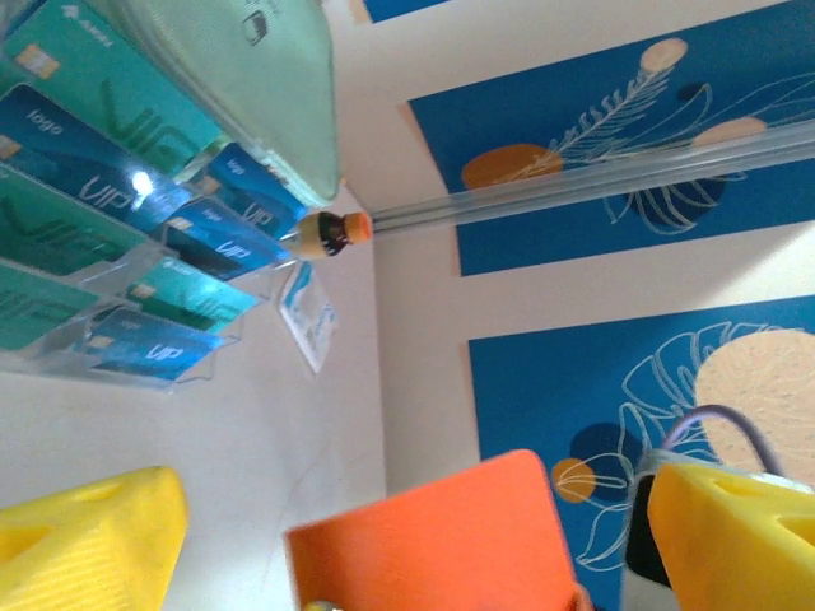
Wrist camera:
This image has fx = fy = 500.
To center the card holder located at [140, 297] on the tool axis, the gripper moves 14.6 cm left and 3.9 cm down.
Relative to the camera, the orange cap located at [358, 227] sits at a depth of 47.3 cm.
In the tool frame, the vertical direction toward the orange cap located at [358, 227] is down.
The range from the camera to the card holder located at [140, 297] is 26.6 cm.
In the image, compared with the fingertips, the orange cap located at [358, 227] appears higher.
